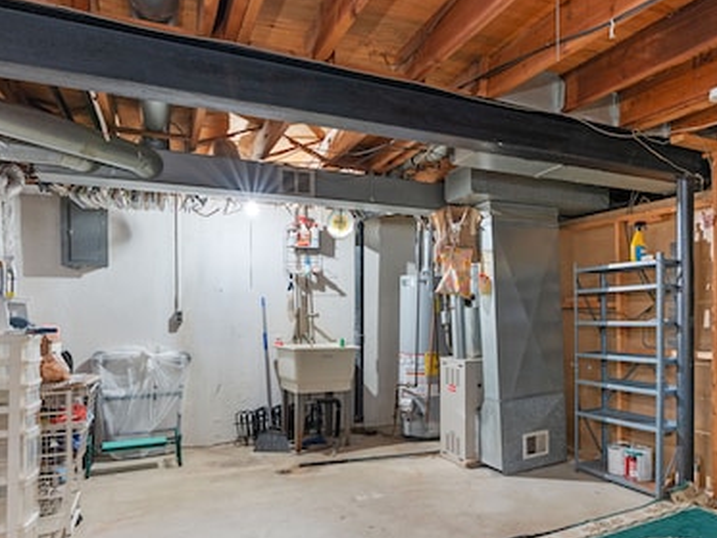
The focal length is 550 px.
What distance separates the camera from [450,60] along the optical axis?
3.19 meters

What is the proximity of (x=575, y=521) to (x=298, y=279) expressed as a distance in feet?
12.9

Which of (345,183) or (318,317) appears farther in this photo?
(318,317)

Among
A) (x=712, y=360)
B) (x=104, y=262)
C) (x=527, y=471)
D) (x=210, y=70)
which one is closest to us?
(x=210, y=70)

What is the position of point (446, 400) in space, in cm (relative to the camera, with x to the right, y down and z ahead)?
(85, 126, 506)

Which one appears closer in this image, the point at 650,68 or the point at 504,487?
the point at 650,68

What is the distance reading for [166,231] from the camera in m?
6.02

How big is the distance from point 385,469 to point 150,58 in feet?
11.7

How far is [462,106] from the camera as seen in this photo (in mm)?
2912

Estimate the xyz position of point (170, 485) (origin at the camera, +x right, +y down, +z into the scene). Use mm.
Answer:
(-1453, 1731, 4547)

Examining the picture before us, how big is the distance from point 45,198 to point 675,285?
18.1 ft

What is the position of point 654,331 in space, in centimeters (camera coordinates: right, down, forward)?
(248, 52, 422)

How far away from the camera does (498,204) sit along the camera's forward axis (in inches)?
186

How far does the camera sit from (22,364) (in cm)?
300

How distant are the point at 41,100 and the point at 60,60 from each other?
2284 millimetres

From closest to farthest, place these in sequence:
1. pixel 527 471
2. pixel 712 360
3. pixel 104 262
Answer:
pixel 712 360 → pixel 527 471 → pixel 104 262

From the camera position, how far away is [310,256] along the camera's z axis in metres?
6.28

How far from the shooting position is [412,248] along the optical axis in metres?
6.62

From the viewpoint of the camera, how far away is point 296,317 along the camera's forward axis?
627cm

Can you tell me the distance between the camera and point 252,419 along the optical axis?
5.92 m

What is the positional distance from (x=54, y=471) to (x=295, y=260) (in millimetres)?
3270

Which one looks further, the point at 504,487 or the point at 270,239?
the point at 270,239

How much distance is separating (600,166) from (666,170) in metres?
0.67
